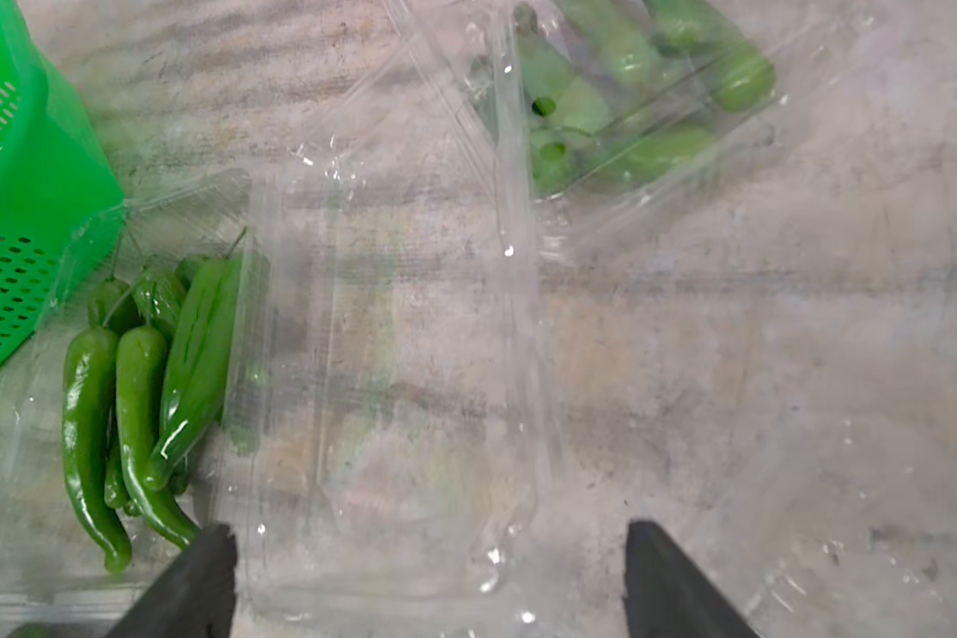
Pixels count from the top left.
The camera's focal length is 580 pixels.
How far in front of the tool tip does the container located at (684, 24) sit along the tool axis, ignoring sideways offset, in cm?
17.6 cm
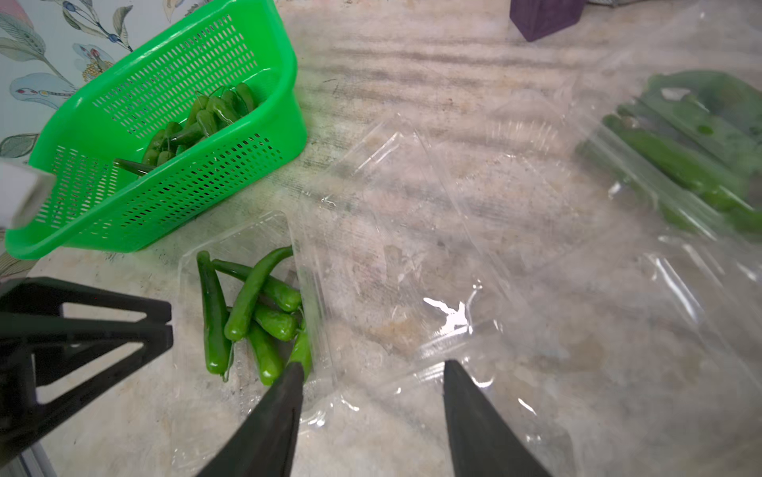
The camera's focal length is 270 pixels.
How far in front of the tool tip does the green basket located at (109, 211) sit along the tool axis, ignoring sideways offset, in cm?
18.5 cm
